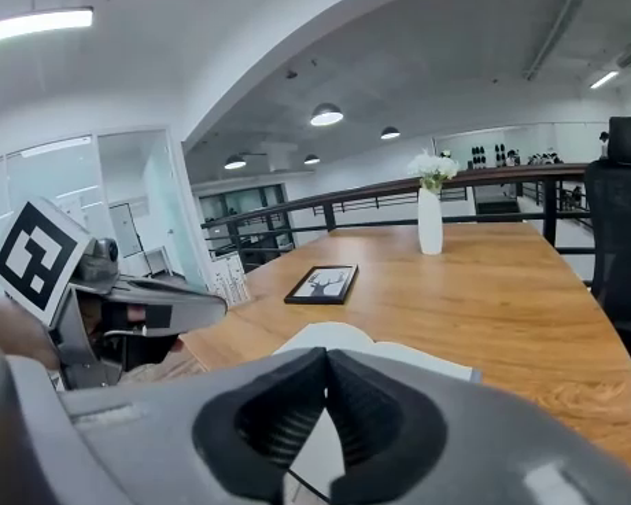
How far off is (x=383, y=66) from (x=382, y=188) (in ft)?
12.13

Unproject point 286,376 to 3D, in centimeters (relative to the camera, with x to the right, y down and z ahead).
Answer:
(-1.1, 4.7, 7.1)

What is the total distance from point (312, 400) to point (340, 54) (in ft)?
13.52

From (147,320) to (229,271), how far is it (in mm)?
439

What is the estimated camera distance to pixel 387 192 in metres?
1.14

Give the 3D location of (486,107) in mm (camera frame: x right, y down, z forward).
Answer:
(4411, -3735, 3750)

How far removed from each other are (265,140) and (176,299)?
230.44 inches

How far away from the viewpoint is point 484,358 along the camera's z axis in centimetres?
22.5

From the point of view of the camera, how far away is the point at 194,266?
2.90 m

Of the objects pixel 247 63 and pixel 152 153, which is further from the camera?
pixel 152 153

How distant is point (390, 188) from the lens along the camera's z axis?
1104 mm

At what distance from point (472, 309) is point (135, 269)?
186.97 inches

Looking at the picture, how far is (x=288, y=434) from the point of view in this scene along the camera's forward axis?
70mm

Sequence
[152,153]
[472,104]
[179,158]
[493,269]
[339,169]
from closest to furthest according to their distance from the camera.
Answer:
[493,269] < [179,158] < [152,153] < [472,104] < [339,169]

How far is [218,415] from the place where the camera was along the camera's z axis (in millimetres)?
45

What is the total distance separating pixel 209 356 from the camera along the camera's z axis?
14.38 inches

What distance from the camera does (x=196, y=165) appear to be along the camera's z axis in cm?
440.0

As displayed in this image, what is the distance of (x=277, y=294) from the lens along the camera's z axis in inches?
22.74

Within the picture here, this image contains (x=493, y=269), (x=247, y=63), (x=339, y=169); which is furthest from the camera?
(x=339, y=169)

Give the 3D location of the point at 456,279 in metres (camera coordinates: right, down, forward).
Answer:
(0.335, 0.066, 0.438)

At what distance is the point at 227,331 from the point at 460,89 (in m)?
6.57

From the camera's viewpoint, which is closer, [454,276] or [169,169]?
[454,276]

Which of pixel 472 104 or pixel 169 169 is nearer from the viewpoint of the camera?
pixel 169 169
